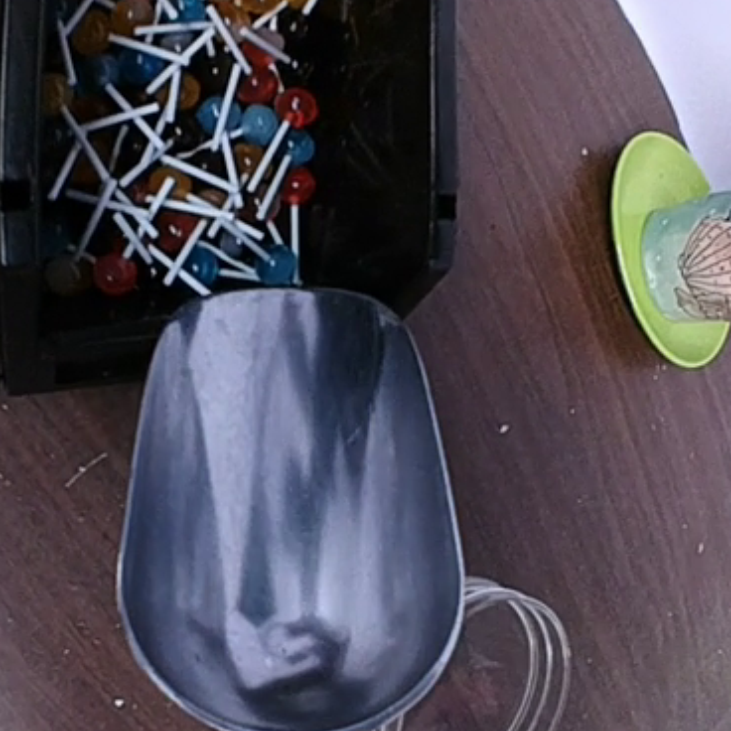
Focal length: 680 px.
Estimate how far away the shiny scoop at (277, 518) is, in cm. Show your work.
Physical span ≈ 6.0 cm
Edges: (128, 518), (453, 518)
Span in pixels = 453 − 128 = 325 px
Depth = focal length × physical span ÷ span in pixels = 680 × 6.0 ÷ 325 = 12.6 cm
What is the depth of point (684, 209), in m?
0.341
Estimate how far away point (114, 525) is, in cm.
23.4
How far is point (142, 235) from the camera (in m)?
0.203
